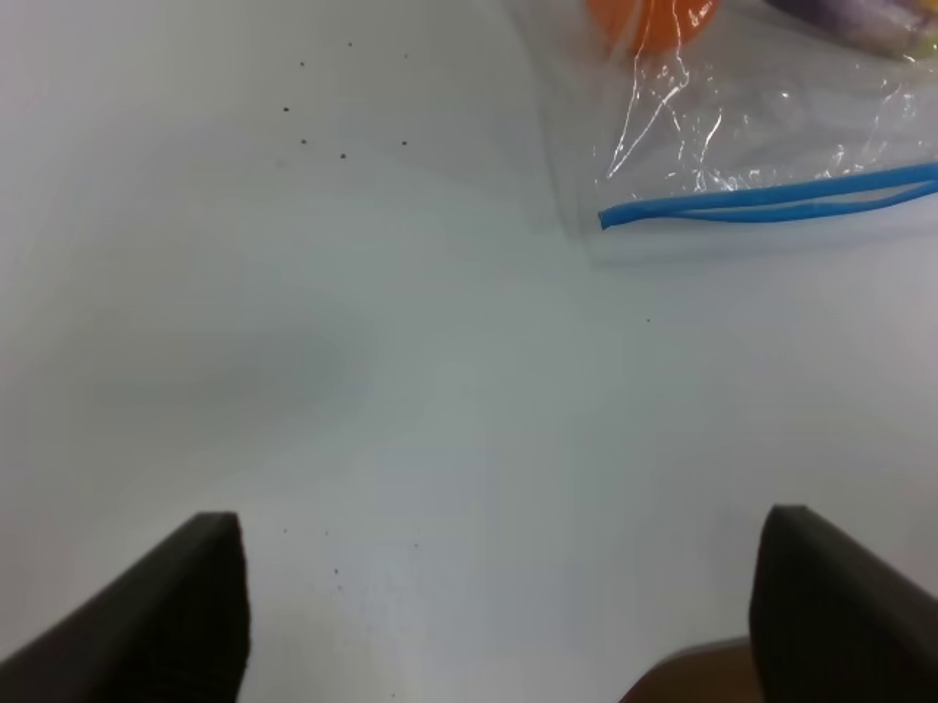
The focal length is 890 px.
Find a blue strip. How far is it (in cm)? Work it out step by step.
Pixel: (685, 205)
Edges: (768, 187), (772, 222)
Apparent size = sqrt((772 - 768)^2 + (222 - 187)^2) = 35 px
True size: about 1.8 cm
Distance from the camera = focal length * true size / apparent size = 890 * 1.8 / 35 = 45.8 cm
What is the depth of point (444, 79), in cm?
49.3
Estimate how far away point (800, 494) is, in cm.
35.9
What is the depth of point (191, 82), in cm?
48.3
